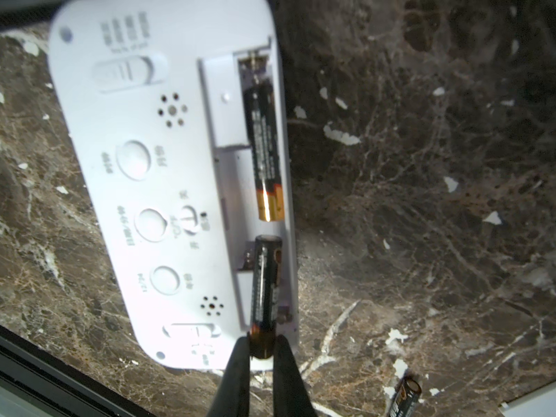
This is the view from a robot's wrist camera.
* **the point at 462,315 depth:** 14.2 centimetres
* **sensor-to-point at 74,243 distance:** 14.2 centimetres
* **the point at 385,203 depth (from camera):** 12.6 centimetres
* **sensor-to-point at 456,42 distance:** 10.7 centimetres
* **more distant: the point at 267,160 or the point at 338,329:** the point at 338,329
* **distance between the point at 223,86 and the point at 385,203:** 9.6 centimetres
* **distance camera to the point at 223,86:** 7.2 centimetres
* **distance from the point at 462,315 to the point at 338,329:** 6.9 centimetres
